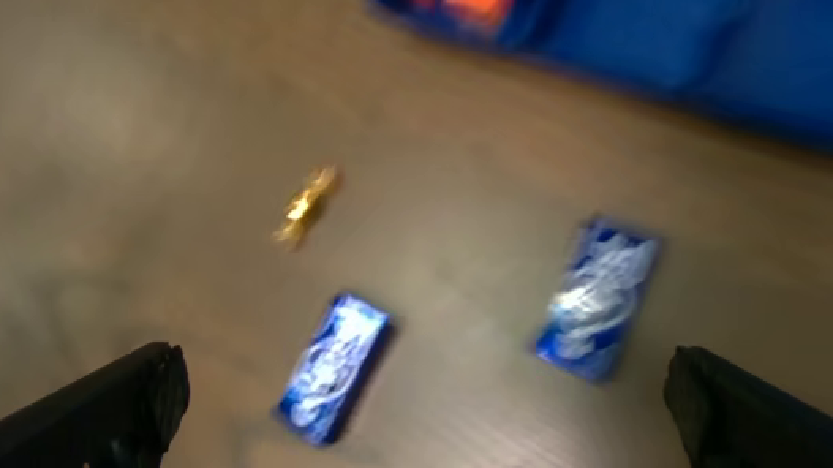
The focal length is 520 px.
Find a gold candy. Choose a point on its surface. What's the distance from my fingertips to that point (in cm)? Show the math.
Where the fingertips would meet: at (433, 347), depth ≈ 9.9 cm
Gold candy: at (305, 204), depth ≈ 33.7 cm
Forward = object depth - fingertip depth = 33.7 - 9.9 = 23.8 cm
Right of the fingertips ≈ -8.2 cm
Down from the fingertips ≈ -2.0 cm
Straight-line distance = sqrt(forward^2 + right^2 + down^2) = sqrt(23.8^2 + (-8.2)^2 + (-2.0)^2) = 25.3 cm
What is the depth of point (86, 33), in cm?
47.0
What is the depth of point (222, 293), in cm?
34.8
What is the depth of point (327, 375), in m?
0.289
